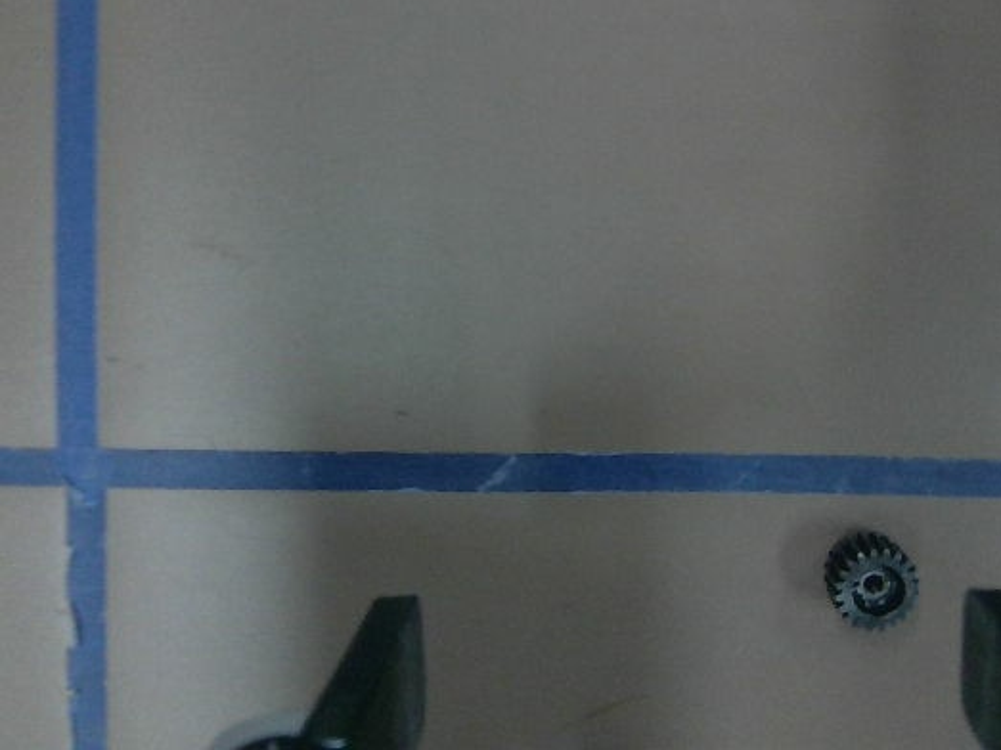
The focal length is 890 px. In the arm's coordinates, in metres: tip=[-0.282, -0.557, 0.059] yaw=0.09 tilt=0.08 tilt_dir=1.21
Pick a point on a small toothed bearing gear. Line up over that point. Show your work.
Small toothed bearing gear: at (869, 573)
Spot straight below the gripper: (659, 508)
Gap right in the image ~ 0.053 m
Gap up in the image ~ -0.017 m
Image right, in the arm's axes = (cos(yaw), sin(yaw)) = (cos(0.09), sin(0.09)) = (0.996, 0.090)
Image up, in the arm's axes = (-sin(yaw), cos(yaw)) = (-0.090, 0.996)
Move = gap right * image right + gap up * image up = 0.053 * (0.996, 0.090) + (-0.017) * (-0.090, 0.996) = (0.054, -0.012) m
Goal = tip + move = (-0.282, -0.557) + (0.054, -0.012) = (-0.228, -0.569) m
Distance to move = sqrt(0.054**2 + (-0.012)**2) = 0.055 m
Lined up to begin with (within 0.02 m)? 0.055 >= 0.02, so no
